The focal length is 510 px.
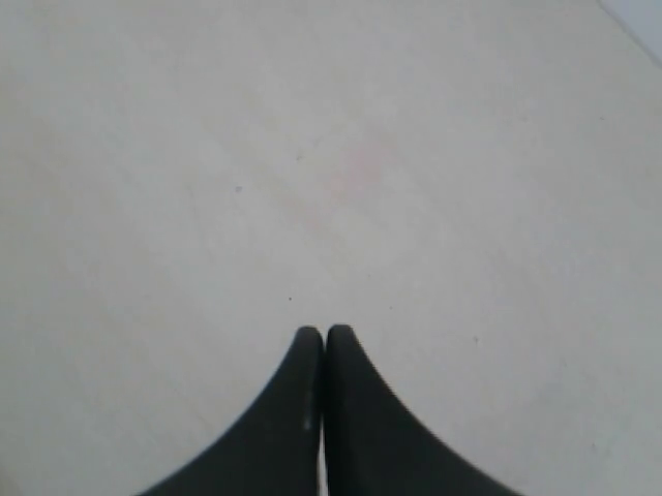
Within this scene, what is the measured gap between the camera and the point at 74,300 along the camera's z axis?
1.095ft

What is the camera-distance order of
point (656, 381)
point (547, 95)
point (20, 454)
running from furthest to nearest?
1. point (547, 95)
2. point (656, 381)
3. point (20, 454)

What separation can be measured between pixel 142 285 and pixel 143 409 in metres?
0.078

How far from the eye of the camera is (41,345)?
323mm

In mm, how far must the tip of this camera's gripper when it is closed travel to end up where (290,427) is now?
45

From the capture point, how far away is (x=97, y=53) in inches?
15.09

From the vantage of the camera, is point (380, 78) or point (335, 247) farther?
point (380, 78)

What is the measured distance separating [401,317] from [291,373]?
0.911ft

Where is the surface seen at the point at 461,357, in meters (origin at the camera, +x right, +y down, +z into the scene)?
(0.093, 0.091, 0.359)

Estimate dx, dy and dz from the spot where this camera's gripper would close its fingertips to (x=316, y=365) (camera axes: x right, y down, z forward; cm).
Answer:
(-0.2, -0.6, -2.5)

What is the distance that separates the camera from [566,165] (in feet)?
1.358

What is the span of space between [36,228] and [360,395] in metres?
0.327

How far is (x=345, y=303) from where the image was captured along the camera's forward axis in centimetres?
35.8

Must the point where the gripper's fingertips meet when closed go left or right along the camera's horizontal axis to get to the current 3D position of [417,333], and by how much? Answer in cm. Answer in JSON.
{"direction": "right", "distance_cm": 6.2}

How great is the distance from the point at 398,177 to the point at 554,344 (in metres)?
0.166

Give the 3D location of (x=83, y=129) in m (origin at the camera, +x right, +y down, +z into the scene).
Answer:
(-0.175, -0.069, 0.365)

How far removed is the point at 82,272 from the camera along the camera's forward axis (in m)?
0.339

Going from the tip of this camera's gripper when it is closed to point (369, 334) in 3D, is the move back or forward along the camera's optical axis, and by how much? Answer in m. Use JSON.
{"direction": "forward", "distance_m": 0.234}

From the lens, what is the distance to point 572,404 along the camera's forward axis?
36.1cm

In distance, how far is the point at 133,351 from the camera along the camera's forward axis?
33.0cm

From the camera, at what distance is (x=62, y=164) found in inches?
14.04

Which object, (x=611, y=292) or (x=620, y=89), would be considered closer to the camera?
(x=611, y=292)

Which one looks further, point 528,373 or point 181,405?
point 528,373

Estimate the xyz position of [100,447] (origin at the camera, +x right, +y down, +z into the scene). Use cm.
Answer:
(-13.9, 13.4, 31.2)

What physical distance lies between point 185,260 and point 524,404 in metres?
0.255

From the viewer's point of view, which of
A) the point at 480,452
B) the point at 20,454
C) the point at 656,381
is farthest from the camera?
the point at 656,381

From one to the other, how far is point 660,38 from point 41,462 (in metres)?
0.556
